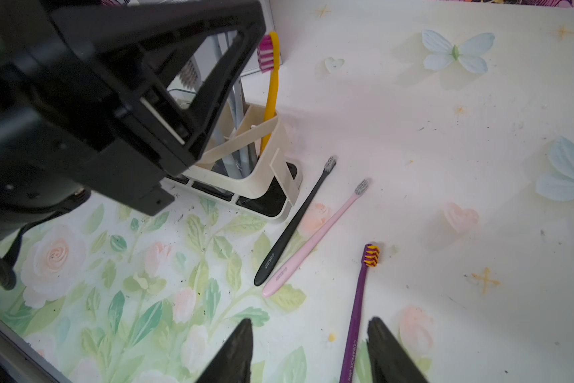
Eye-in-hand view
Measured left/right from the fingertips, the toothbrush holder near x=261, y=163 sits 45 mm to the left.
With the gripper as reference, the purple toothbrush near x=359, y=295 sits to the right.
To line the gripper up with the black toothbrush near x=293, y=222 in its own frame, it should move 23 mm to the left and 69 mm down.
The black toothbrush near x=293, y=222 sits 293 mm from the camera.
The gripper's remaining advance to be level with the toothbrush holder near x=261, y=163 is 133 mm.
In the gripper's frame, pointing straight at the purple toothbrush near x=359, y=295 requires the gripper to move down.
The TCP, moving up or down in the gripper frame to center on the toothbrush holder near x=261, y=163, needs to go 23 mm up.
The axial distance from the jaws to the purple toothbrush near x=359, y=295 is 120 mm.
